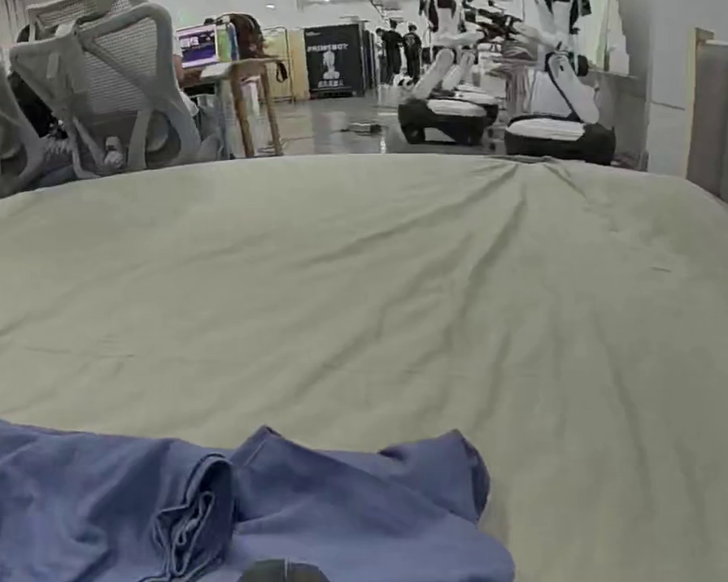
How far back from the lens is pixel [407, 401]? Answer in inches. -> 12.3 inches.
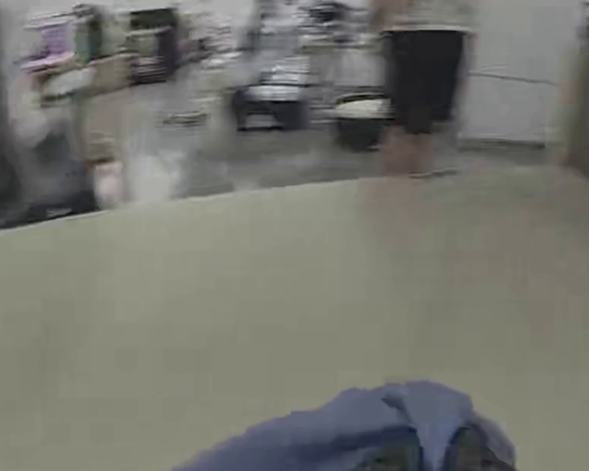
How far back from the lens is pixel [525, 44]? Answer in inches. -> 105.4 inches.
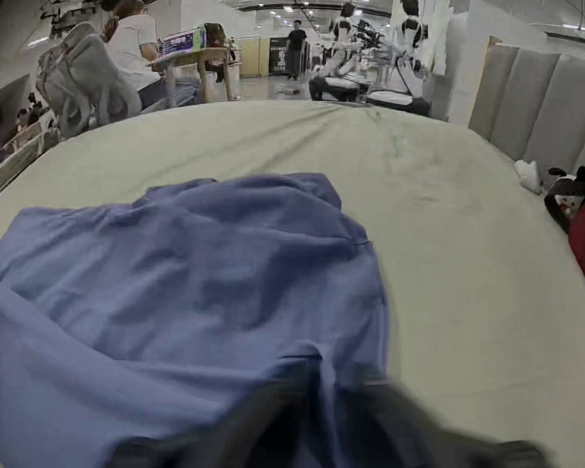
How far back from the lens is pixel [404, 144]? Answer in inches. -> 16.0 inches.
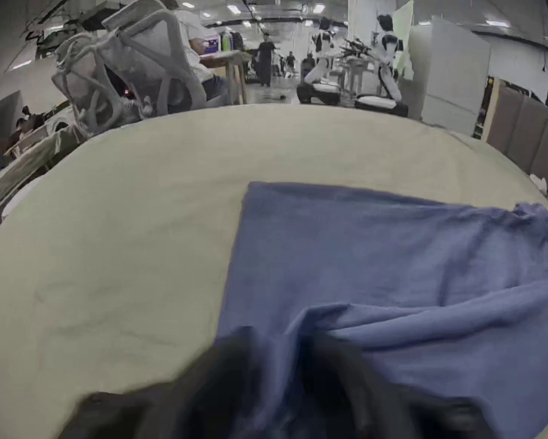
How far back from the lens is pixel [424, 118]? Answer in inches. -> 88.9 inches.
